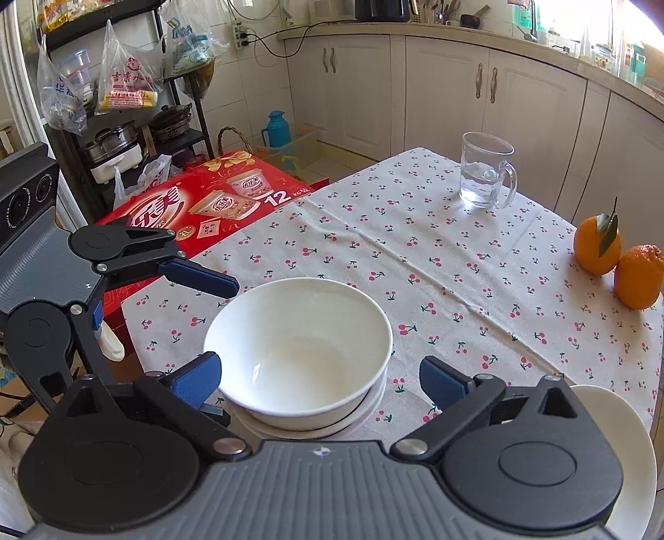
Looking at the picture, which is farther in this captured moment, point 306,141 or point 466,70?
point 306,141

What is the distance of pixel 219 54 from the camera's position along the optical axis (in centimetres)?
90.0

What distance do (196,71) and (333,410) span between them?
52.84 inches

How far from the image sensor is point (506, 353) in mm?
253

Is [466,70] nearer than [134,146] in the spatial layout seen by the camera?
Yes

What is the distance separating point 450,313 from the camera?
290mm

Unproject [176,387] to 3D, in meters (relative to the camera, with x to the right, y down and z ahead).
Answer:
(-0.050, 0.035, 0.093)

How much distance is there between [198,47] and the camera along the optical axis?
2.734 ft

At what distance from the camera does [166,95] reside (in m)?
1.201

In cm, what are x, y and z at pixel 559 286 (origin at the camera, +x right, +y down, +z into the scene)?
(29.2, 0.2, 29.9)

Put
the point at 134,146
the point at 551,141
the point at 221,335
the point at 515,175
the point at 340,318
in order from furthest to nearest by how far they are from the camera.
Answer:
1. the point at 134,146
2. the point at 551,141
3. the point at 515,175
4. the point at 340,318
5. the point at 221,335

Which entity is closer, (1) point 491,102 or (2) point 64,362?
(2) point 64,362

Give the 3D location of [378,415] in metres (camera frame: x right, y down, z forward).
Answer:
(0.045, 0.104, 0.229)

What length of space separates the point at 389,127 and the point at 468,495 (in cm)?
152.0

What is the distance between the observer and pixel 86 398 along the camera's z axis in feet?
0.212

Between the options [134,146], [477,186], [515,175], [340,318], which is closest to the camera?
[340,318]

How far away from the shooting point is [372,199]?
43.4 centimetres

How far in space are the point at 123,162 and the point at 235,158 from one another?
693mm

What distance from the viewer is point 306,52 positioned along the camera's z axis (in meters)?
1.352

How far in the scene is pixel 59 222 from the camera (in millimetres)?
661

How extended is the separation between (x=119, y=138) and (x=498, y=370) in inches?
52.85

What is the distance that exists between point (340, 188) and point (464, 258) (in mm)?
219

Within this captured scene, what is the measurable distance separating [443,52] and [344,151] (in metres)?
0.857
